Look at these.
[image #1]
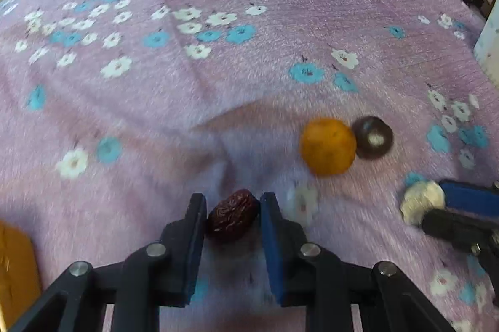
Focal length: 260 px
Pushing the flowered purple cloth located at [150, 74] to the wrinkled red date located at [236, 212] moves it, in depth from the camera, closer
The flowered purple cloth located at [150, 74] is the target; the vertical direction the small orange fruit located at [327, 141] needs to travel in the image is up.
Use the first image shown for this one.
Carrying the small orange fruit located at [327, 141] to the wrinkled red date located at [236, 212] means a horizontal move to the left in the frame.
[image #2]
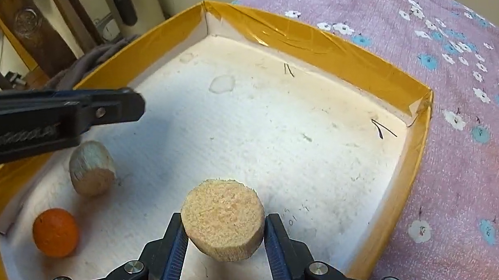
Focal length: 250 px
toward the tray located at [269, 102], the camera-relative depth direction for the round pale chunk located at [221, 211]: farther
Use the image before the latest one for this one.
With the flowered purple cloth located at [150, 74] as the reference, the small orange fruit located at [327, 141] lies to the right in the picture.
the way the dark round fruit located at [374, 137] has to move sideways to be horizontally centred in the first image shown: left.
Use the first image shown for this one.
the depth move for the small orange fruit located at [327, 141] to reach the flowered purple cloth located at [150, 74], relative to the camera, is farther
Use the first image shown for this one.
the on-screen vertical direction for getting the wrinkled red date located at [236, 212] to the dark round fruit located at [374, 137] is up
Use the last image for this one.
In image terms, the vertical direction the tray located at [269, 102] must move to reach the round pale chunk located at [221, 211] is down.
